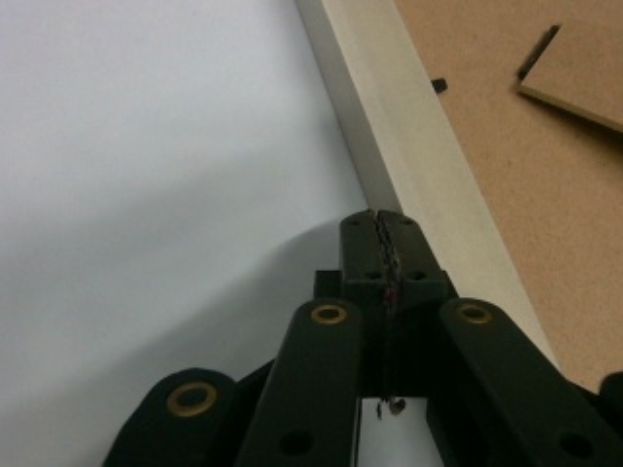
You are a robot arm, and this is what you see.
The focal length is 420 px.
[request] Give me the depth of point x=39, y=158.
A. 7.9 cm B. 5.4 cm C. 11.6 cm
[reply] C
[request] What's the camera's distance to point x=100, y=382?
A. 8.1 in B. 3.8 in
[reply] B
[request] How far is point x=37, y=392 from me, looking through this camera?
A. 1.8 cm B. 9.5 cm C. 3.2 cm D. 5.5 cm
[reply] B
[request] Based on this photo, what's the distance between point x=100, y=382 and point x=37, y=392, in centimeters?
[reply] 1.2 cm.
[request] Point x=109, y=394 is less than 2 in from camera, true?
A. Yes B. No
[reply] B
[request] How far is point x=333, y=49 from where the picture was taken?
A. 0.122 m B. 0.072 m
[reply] A
